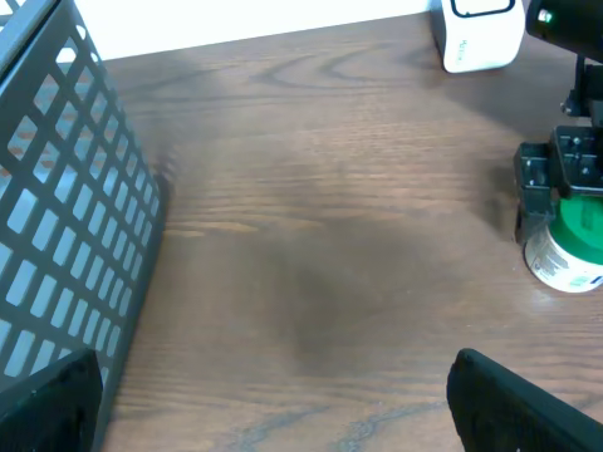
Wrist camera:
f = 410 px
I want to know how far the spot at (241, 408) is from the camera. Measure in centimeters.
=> approximately 35.9 centimeters
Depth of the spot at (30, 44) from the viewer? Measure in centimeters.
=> approximately 21.3 centimeters
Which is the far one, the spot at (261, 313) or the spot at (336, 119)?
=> the spot at (336, 119)
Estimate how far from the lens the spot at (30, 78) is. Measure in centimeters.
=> approximately 21.7 centimeters
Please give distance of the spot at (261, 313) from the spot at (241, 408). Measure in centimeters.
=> approximately 8.9 centimeters
